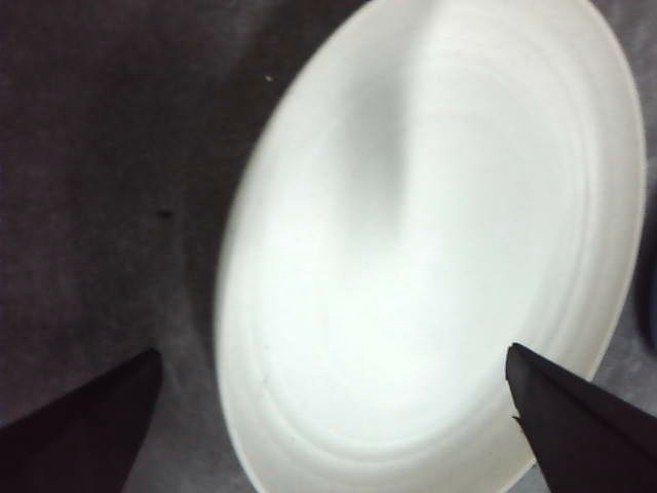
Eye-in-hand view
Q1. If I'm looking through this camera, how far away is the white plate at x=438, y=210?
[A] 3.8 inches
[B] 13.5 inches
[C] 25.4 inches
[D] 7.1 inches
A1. [D]

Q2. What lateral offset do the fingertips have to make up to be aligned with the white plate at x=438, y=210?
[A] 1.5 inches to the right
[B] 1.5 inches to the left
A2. [A]

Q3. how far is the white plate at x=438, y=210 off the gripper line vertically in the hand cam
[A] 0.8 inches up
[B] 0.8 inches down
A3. [A]

